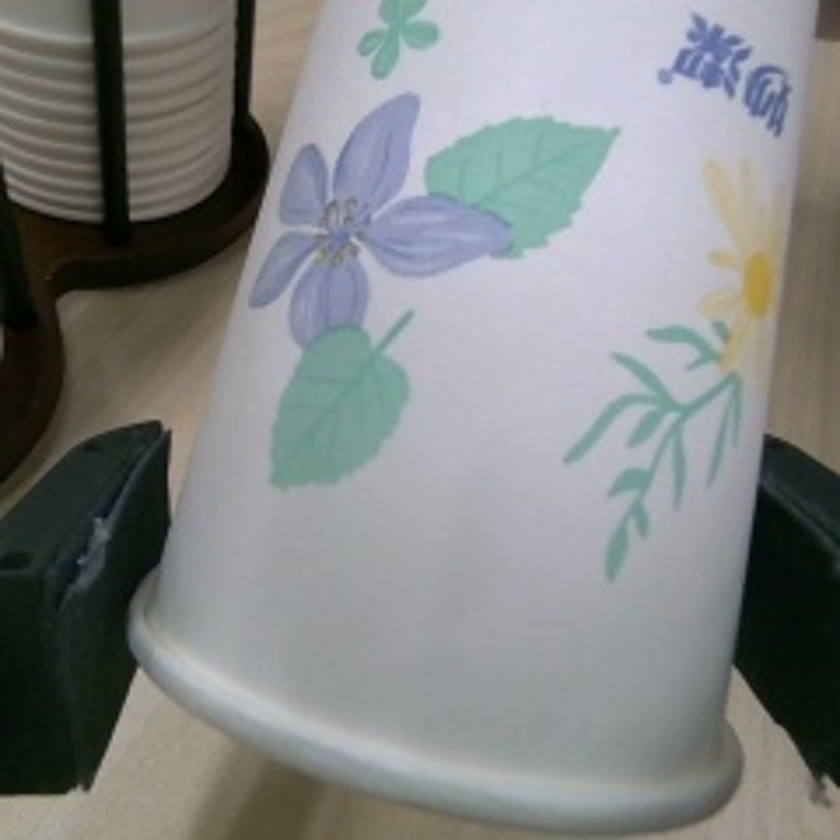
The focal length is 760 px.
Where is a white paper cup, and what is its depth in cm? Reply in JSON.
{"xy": [439, 600], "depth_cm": 5.2}
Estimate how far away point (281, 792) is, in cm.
14.0
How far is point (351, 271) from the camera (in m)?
0.058
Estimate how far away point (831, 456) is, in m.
0.218
